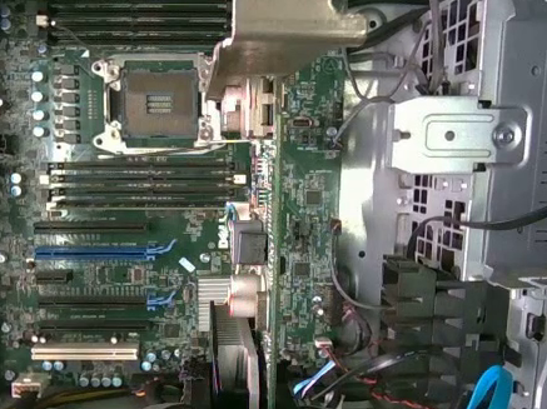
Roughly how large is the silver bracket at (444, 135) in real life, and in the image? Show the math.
True span ~ 8.8 cm
Edges: (389, 135), (525, 135)
Span in the image = 525 - 389 = 136 px
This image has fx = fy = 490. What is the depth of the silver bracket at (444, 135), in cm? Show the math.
Distance from the camera = focal length * true span / span in the image = 490 * 8.8 / 136 = 31.7 cm
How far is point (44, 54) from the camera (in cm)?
37.5
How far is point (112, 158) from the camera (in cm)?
38.7
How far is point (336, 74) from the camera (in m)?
0.382
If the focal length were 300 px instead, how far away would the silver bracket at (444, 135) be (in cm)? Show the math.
Distance from the camera = focal length * true span / span in the image = 300 * 8.8 / 136 = 19.4 cm
